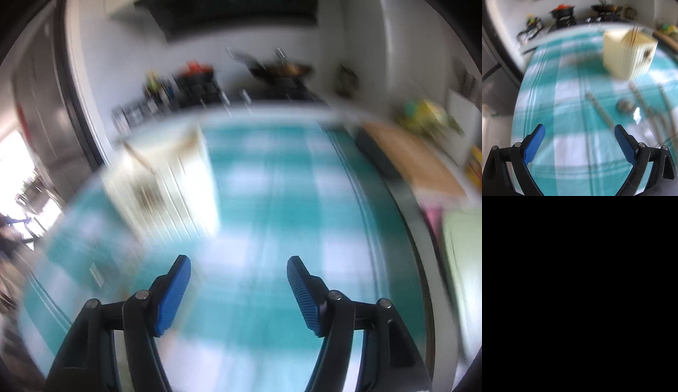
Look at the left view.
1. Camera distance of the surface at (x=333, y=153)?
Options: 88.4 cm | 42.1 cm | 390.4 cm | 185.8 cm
42.1 cm
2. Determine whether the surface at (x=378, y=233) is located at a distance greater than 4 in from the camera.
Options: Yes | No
Yes
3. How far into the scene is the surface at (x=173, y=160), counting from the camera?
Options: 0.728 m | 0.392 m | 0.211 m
0.211 m
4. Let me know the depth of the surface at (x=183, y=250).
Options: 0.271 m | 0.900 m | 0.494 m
0.271 m
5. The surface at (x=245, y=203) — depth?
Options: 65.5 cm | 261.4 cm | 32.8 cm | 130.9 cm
32.8 cm
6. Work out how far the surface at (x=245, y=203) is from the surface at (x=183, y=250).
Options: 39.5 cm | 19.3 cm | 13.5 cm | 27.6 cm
13.5 cm
